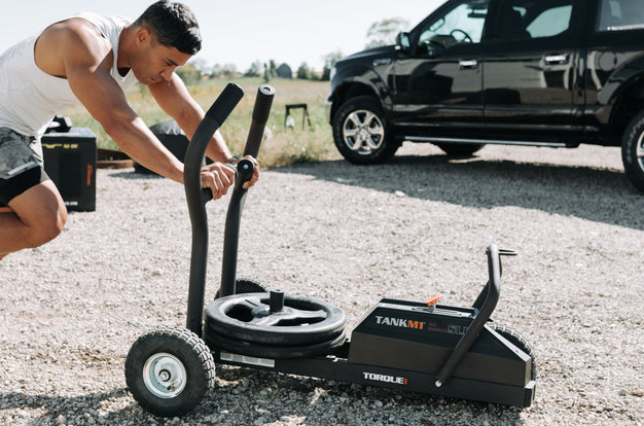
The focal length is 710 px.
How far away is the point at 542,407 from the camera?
3041 millimetres

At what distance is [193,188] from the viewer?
2.74 metres

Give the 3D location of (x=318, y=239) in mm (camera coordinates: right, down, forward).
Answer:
(-31, 222, 6099)

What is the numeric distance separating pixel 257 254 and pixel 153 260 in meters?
0.79

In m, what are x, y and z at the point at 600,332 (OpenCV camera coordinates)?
(1.52, 0.65, 3.96)

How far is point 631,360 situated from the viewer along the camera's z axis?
357 centimetres

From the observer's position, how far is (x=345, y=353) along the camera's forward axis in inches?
123

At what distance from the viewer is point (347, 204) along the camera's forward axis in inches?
294

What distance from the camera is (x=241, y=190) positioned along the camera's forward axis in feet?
10.4

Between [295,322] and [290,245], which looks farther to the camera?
[290,245]

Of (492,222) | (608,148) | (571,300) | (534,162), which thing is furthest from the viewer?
(608,148)

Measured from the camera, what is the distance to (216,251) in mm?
5700

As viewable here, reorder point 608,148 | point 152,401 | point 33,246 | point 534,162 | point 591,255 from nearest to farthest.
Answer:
point 152,401, point 33,246, point 591,255, point 534,162, point 608,148

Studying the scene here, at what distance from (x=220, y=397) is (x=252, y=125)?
1.19m

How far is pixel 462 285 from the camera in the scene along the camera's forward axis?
15.8 feet

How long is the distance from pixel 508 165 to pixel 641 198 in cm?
275

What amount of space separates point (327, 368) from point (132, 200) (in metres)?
5.26

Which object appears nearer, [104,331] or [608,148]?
[104,331]

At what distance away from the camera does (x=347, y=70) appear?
10.1m

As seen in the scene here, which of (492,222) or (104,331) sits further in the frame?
(492,222)

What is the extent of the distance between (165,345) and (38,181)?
1.07 meters

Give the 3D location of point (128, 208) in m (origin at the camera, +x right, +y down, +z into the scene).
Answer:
(-1.99, -0.05, 7.29)

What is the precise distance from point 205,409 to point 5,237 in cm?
125
